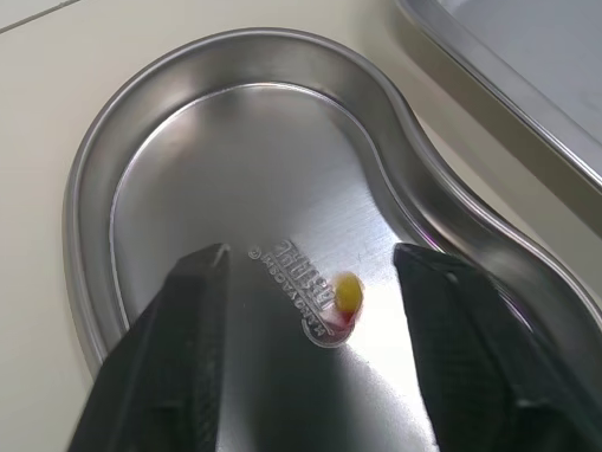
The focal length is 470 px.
From where this photo was taken, how far away is the spot at pixel 25,226? Report lengths in mm. No need to be exact.
Answer: 153 millimeters, roughly.
Depth of the spot at pixel 453,185 from the viewer? Report lengths in mm. No need to be exact.
Answer: The camera is 134 millimeters from the spot at pixel 453,185.
Estimate the true distance between the spot at pixel 484,51 and the spot at pixel 453,185. Report lengths in mm. No need to be exact.
Answer: My estimate is 56 millimeters.
What is the depth value of the spot at pixel 500,198? Report lengths in mm. No need to be exact.
Answer: The camera is 160 millimeters from the spot at pixel 500,198.
Depth of the spot at pixel 7,42 from the viewer? Report lengths in mm. No need to be exact.
Answer: The depth is 194 millimeters.
The spot at pixel 500,198 to the spot at pixel 257,236, how far? Report lengths in mm. No need to be exact.
Answer: It's about 83 millimeters.
